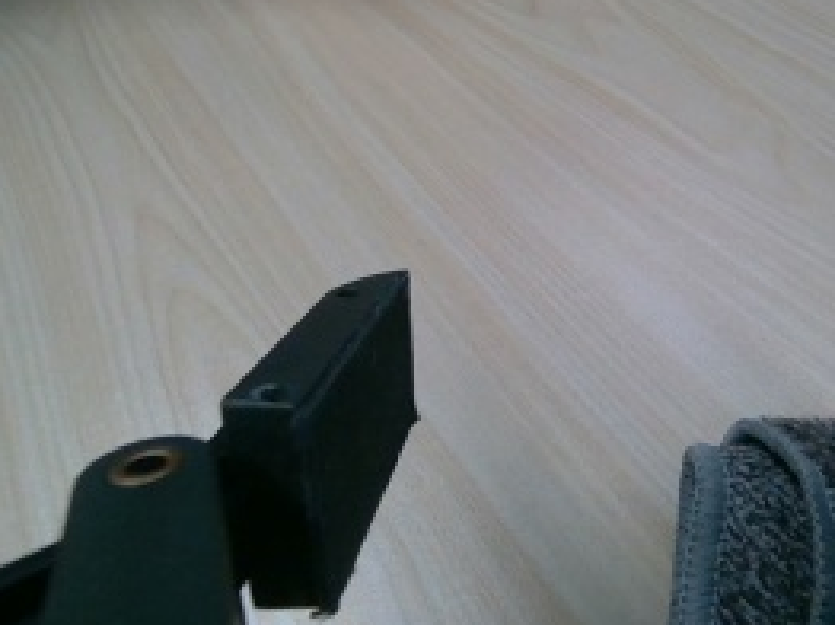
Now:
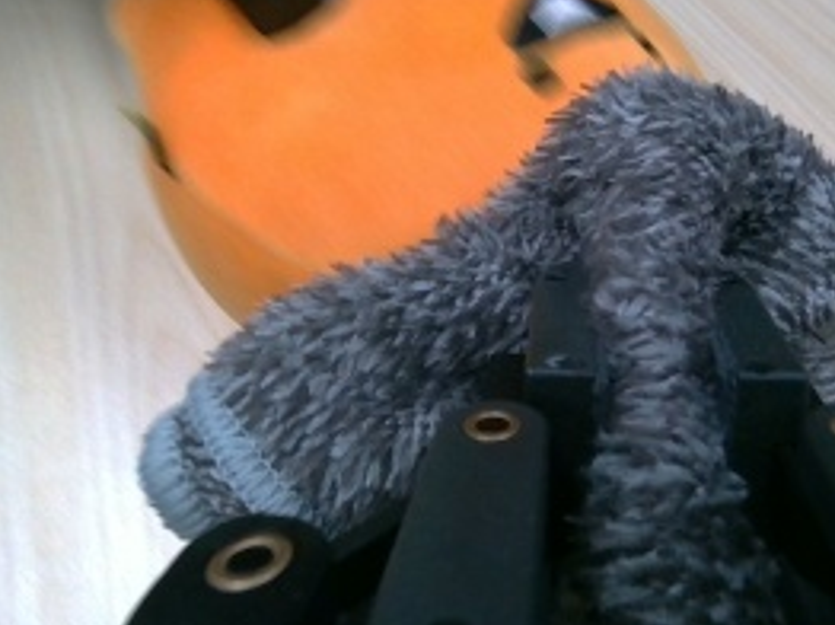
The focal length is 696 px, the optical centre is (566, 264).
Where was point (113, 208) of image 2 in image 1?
[120, 204]
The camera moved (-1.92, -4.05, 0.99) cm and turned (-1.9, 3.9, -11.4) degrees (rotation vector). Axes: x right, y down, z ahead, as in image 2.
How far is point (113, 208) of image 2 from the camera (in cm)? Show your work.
In image 1: (120, 204)
Lens distortion: small
Corrected for the turn = (120, 204) rotated by (1.9, -3.9, 11.4) degrees = (72, 81)
Parallax in y = 81 - 208 = -127 px
Pixels from centre = 81 - 264 = -183 px
Depth = (focal length × move down - pixels from centre × move ahead) / parallax = (696 × (-4.05) - (-183) × 0.99) / (-127) = (-2818.8 - (-181.17)) / (-127) = -2637.63 / (-127) = 20.8 cm
